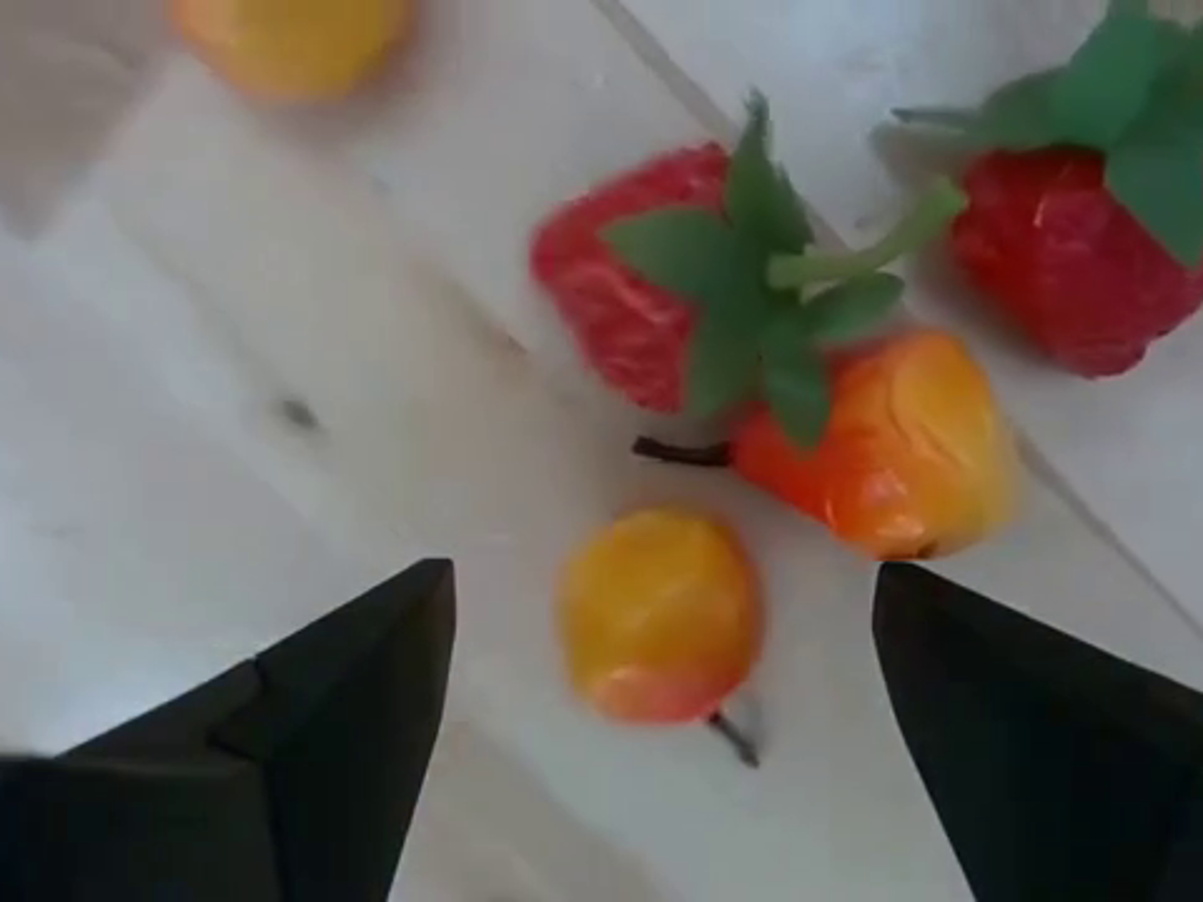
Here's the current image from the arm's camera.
Prompt: I need the orange-red fruit located at [890, 452] at the strawberry located at [652, 301]. Do I move it left or right in the picture?
Response: left

Prompt: Someone wants to drag the small orange fruit located at [655, 615] to the orange-red fruit located at [890, 452]. Do they drag it right or left in the picture?
Response: right

Prompt: If someone slid the strawberry located at [652, 301] over to the orange-red fruit located at [890, 452], would it travel up or down in the frame?
Response: down

Prompt: Does the orange-red fruit located at [890, 452] span less than 0.04m in width? Return a boolean.
Response: True

Prompt: which way does the orange-red fruit located at [890, 452] move in the image to get to the small orange fruit located at [655, 615], up or down?
Response: down

Prompt: Check this for me: is the small orange fruit located at [655, 615] narrower than 0.01m? Return a boolean.
Response: False

